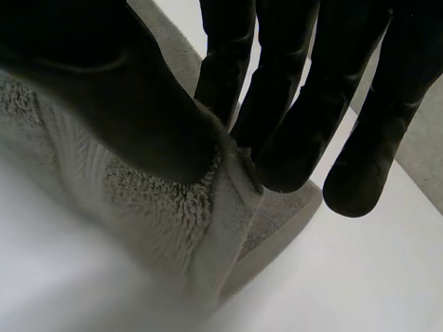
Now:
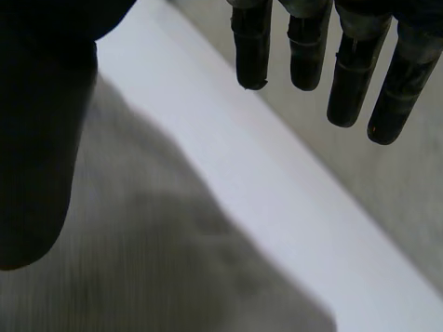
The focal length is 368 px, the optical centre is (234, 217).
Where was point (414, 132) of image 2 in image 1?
out of view
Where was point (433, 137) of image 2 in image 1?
out of view
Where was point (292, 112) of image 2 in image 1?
out of view
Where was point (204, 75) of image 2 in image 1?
out of view
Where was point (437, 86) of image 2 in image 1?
out of view
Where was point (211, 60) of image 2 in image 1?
out of view
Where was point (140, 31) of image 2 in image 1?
out of view
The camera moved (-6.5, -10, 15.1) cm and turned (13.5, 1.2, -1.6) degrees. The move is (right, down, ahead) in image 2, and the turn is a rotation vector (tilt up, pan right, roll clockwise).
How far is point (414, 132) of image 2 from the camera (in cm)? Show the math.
Match in image 1: out of view, so can't triangulate
Depth by eye ≈ 57.9 cm
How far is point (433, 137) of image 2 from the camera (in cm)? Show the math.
Match in image 1: out of view, so can't triangulate
Depth by eye ≈ 56.4 cm
